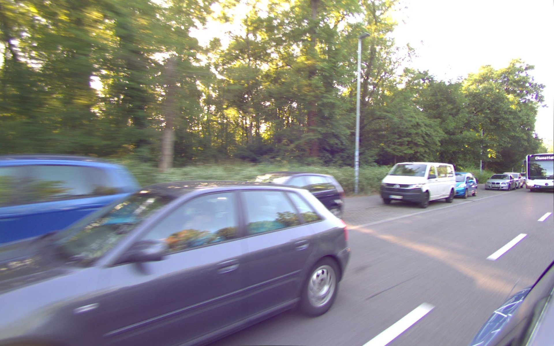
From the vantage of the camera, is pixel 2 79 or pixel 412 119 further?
pixel 412 119

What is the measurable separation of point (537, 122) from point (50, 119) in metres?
55.4

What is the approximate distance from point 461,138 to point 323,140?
14376 millimetres

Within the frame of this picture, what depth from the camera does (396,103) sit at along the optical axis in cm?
2410

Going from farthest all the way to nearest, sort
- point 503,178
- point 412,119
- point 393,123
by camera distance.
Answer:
point 503,178 → point 412,119 → point 393,123

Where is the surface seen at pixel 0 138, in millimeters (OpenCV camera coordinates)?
(-9704, -1056, 10171)

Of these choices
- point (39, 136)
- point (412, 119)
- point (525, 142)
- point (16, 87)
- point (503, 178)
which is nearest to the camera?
point (39, 136)

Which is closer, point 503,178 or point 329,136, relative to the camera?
point 329,136

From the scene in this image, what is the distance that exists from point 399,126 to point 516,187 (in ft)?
45.5

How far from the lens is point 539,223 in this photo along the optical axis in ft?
27.4

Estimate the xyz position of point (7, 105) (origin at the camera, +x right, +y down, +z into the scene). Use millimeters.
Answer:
(-9303, -2185, 10037)

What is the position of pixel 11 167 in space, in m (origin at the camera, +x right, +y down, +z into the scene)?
(-3.38, -0.02, 3.69)

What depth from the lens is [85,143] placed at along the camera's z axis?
34.6 feet

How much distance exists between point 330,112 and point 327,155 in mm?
2905

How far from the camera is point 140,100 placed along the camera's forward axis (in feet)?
40.3

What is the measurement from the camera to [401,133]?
22044 mm

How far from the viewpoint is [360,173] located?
17.0m

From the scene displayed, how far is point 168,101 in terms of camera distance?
1007 centimetres

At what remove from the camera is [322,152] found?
19.0 meters

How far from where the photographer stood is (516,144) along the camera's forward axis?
4195 cm

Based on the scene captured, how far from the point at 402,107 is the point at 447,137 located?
22.5ft

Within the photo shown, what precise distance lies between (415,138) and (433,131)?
5.48 feet

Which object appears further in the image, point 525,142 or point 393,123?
point 525,142
